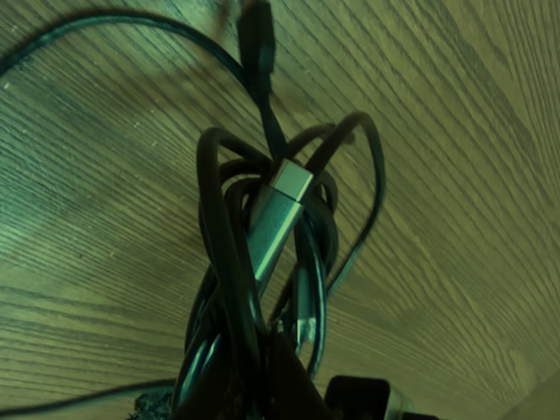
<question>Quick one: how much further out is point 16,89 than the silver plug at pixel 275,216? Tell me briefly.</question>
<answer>About 1.7 inches.</answer>
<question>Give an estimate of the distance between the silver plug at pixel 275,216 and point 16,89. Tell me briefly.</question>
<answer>5.0 inches or so.</answer>
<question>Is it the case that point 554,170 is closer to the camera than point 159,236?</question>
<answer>nope</answer>
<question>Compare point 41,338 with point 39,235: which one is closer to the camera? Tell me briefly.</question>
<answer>Should be point 39,235.</answer>
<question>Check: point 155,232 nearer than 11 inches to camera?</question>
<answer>yep</answer>
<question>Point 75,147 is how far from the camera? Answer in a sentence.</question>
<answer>That's 6.7 inches.</answer>
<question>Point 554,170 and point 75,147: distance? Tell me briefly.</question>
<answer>Looks like 15.3 inches.</answer>
